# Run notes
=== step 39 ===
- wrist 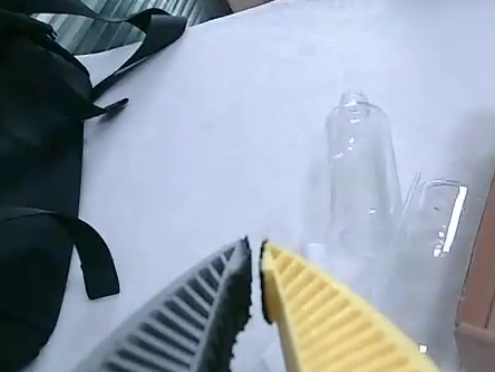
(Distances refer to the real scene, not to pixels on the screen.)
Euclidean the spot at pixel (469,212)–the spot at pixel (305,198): 0.102 meters
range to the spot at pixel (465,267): 0.256 meters
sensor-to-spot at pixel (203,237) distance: 0.343 meters
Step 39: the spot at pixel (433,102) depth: 0.335 meters
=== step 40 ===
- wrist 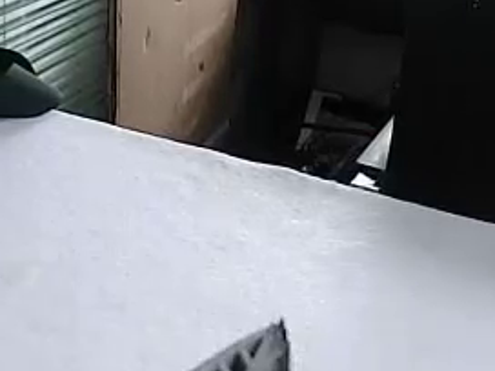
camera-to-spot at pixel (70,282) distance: 0.400 meters
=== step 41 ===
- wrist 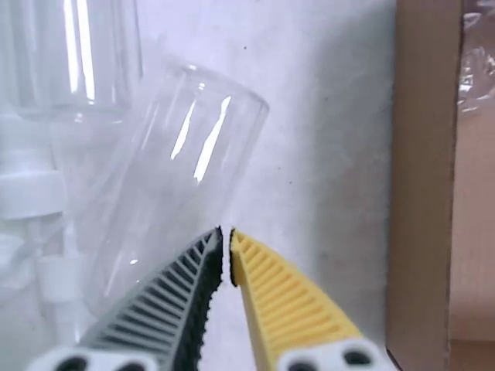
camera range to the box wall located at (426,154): 0.121 meters
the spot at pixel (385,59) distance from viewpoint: 0.148 meters
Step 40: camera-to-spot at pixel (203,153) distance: 0.522 meters
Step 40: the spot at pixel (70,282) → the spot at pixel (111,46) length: 0.688 meters
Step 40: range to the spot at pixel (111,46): 1.048 meters
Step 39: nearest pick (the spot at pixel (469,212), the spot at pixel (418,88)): The spot at pixel (469,212)
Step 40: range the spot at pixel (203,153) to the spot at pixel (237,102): 1.059 meters
